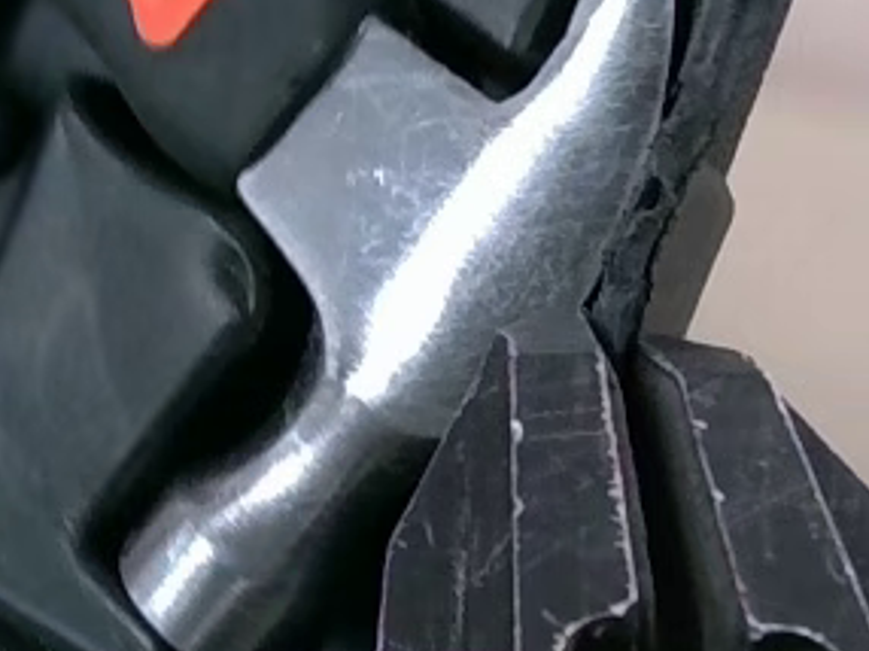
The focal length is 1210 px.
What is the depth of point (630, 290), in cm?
11.0
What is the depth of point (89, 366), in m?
0.120
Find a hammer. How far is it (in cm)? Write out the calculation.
Location: (454, 257)
Edges: (323, 90), (591, 284)
Apparent size = sqrt((591 - 323)**2 + (284 - 90)**2) = 331 px
Actual size ~ 3.1 cm
Distance from the camera = focal length * actual size / apparent size = 1210 * 3.1 / 331 = 11.3 cm
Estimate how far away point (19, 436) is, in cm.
12.4
